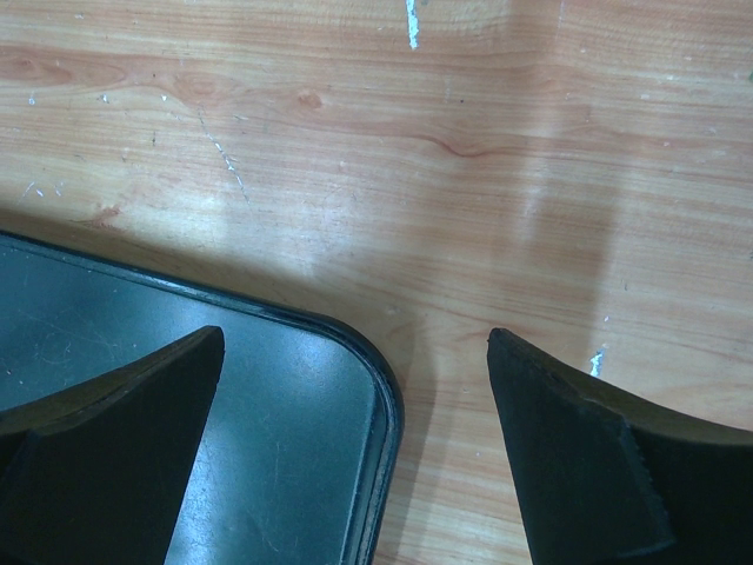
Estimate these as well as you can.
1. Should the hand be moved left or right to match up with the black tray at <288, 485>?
left
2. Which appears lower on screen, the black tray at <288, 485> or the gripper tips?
the black tray at <288, 485>
